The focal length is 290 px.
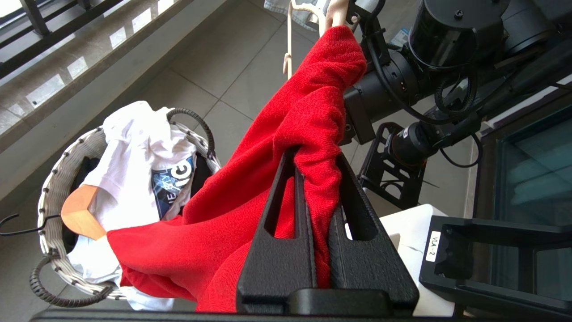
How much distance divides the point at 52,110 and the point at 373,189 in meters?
0.795

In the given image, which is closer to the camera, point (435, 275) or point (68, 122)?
point (435, 275)

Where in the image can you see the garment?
[249, 192]

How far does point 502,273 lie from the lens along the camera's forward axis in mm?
1167

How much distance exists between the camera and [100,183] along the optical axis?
0.586 metres

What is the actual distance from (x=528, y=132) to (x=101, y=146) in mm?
1847

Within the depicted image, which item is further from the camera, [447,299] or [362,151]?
[362,151]

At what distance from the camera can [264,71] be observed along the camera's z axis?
1.307m

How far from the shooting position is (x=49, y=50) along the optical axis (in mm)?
735

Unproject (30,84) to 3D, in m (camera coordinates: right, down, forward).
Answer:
(-0.603, -0.180, 0.686)

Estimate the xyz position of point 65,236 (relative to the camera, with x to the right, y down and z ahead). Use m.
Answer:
(-0.442, 0.152, 0.575)

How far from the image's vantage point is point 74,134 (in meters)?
0.865

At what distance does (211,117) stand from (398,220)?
0.865 m

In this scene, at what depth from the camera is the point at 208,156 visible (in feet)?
2.278

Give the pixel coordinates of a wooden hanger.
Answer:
(80, 215)

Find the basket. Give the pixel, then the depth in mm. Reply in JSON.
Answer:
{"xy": [48, 197], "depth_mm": 558}

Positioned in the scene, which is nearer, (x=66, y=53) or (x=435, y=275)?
(x=435, y=275)

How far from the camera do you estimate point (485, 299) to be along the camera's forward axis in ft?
0.962

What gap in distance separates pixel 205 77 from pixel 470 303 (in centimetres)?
113.8

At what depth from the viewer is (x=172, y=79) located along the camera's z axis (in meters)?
1.130

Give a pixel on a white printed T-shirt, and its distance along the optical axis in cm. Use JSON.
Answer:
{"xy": [133, 170], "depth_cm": 62.3}
